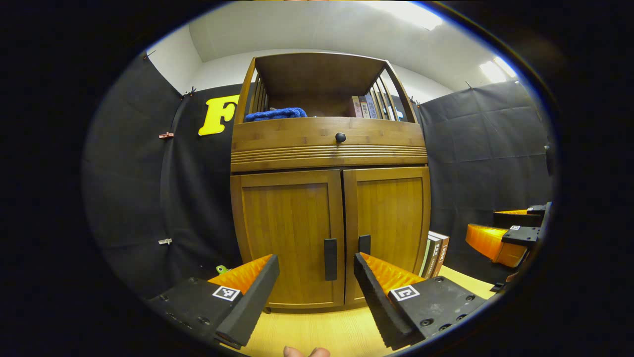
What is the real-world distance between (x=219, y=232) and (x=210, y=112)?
84.0cm

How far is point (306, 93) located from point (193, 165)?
80.7 centimetres

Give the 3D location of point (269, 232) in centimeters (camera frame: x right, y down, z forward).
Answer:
(-11.5, 14.3, 36.6)

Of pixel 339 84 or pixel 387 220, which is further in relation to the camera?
pixel 339 84

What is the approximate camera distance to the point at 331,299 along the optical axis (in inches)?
14.50

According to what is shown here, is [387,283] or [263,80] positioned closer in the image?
[387,283]

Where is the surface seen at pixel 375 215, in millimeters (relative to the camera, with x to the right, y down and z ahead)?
(153, 96, 375)

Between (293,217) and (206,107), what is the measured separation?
101.2 cm

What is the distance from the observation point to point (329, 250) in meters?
0.345

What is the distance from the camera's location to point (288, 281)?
364 mm

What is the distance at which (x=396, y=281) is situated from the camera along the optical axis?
0.262ft

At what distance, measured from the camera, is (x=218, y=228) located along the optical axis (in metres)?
0.739

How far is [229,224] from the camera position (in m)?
0.754

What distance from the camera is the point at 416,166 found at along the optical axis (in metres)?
0.392

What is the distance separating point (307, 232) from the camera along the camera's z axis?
371mm

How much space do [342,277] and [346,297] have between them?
109 mm

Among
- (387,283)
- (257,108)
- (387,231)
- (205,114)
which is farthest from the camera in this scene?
(205,114)
